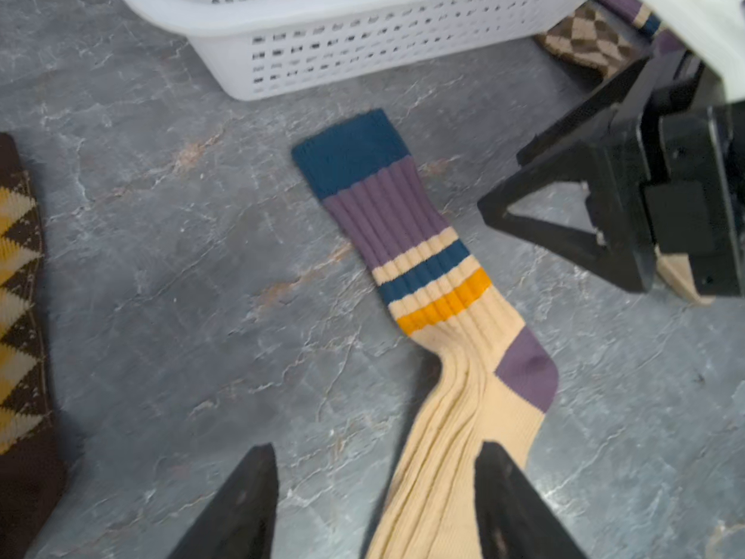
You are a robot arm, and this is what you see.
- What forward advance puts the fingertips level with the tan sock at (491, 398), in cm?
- 11.0 cm
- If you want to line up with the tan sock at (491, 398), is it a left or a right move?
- right
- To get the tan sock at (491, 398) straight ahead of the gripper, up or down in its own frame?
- down
